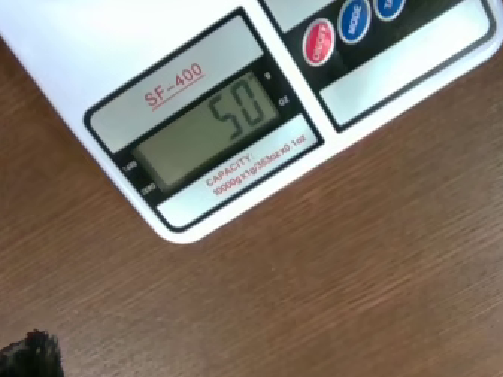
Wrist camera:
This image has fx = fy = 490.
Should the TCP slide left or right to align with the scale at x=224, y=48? left
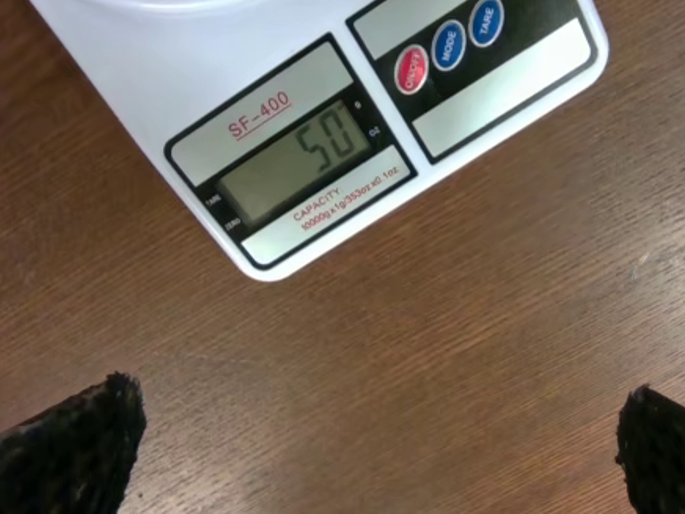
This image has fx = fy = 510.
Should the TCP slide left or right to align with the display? left
